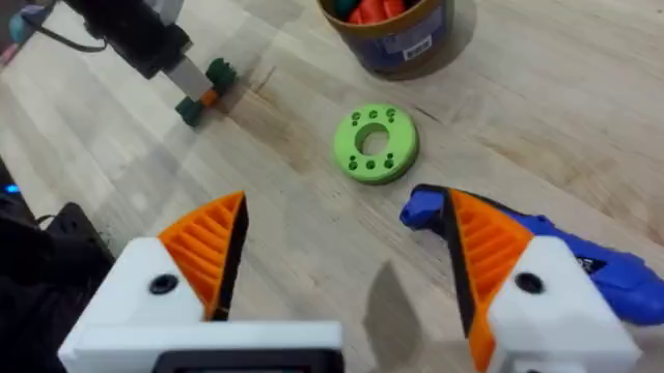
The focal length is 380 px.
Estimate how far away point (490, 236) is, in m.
0.139
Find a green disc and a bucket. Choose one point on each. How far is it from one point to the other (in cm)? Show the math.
Green disc: pixel (375, 169), depth ≈ 38.3 cm
Bucket: pixel (395, 45), depth ≈ 36.8 cm
Difference in the image plane ≈ 12.2 cm
Depth difference = 38.3 - 36.8 = 1.5 cm
Straight-line distance = sqrt(difference in the image plane^2 + depth difference^2) = sqrt(12.2^2 + 1.5^2) = 12.3 cm
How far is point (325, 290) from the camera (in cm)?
38.3
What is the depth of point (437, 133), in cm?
39.2
